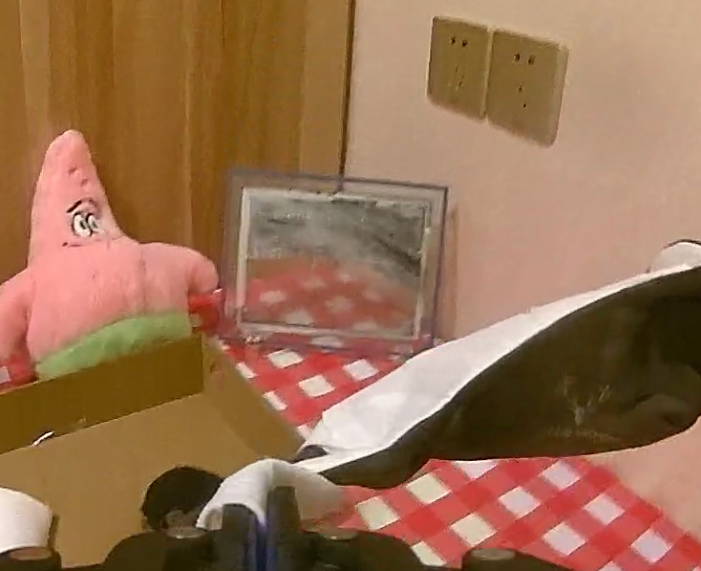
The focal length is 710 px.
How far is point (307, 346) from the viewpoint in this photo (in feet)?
2.359

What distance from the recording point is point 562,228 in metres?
0.607

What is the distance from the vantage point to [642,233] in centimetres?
53.9

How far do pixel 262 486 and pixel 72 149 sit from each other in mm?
574

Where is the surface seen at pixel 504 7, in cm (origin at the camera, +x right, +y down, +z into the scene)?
(14.4, -25.1, 60.3)

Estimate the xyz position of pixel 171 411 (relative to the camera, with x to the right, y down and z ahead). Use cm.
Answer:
(-16.0, 11.3, 61.8)

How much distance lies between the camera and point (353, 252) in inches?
27.58

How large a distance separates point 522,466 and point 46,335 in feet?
1.400

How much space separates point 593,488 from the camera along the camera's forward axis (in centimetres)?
57.4

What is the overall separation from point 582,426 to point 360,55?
0.671 m

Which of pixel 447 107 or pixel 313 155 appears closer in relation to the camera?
pixel 447 107

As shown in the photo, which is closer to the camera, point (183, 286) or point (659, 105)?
point (659, 105)

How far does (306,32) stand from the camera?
756 mm

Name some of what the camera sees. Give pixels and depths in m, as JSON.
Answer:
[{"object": "pink starfish plush", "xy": [91, 265], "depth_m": 0.583}, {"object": "red checked table", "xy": [523, 515], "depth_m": 0.542}, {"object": "open cardboard box", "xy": [53, 458], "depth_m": 0.544}]

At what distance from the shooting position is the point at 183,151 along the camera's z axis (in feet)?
2.399

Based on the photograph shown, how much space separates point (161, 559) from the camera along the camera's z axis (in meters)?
0.091

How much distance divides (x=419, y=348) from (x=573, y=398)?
0.524 meters

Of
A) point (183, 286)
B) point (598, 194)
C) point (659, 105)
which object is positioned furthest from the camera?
point (183, 286)
